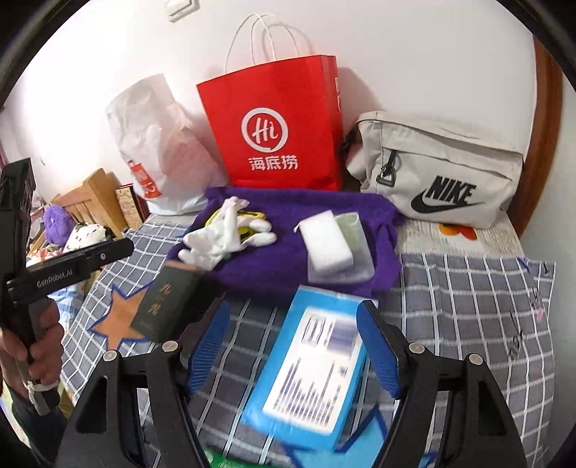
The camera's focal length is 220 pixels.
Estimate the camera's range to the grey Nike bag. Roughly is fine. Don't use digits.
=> Twenty-seven centimetres.
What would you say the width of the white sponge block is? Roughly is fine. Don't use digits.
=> Five centimetres.
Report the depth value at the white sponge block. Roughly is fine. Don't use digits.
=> Twenty-seven centimetres.
